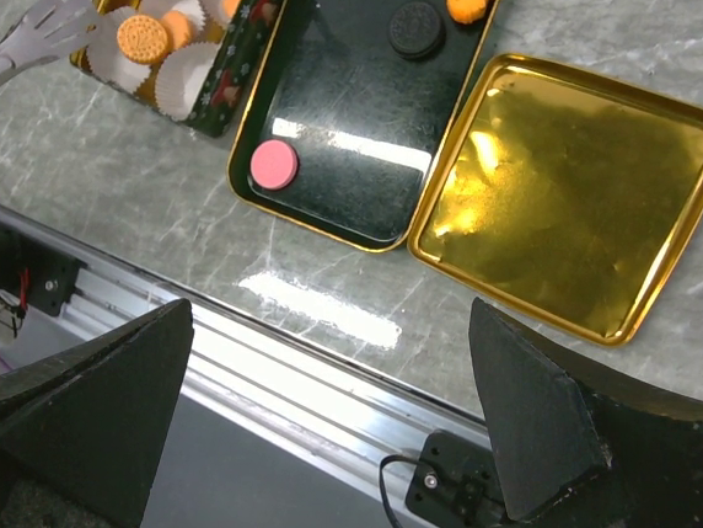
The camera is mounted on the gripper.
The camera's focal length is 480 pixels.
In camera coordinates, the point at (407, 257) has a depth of 40 cm.
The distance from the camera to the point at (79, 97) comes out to 53 cm.
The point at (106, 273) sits 51 cm from the camera.
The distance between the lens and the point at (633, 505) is 7 cm.
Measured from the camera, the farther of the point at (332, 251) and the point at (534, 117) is the point at (332, 251).
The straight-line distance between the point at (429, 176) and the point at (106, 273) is 36 cm.
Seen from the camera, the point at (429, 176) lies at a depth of 38 cm.
